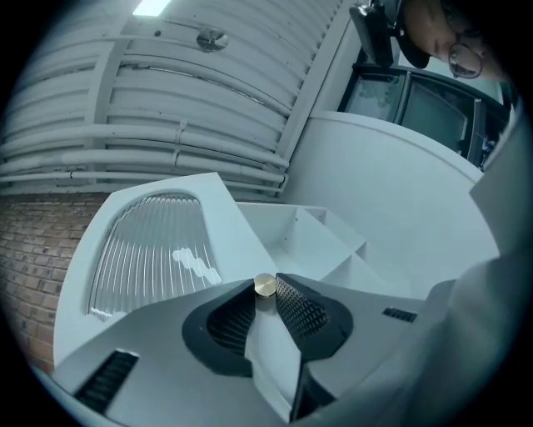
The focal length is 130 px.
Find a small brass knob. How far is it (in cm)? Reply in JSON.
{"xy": [265, 284], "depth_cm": 8.3}
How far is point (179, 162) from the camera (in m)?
0.708
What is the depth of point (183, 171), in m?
0.791
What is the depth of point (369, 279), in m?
0.340
